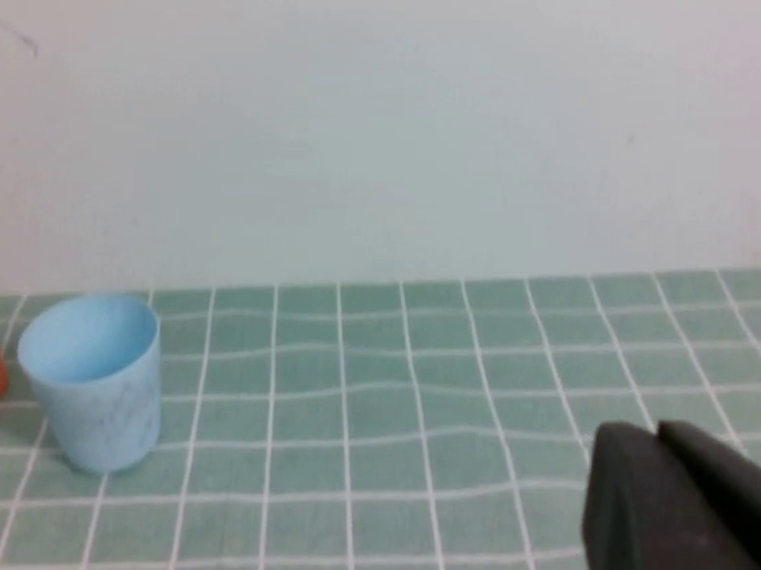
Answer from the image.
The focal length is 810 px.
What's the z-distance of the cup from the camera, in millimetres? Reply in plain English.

From the look of it, the cup is 513 mm from the camera.

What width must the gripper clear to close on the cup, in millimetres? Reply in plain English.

The real-world width of the cup is close to 74 mm.

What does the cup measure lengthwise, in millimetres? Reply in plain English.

The true length of the cup, not its pixel size, is 107 mm.

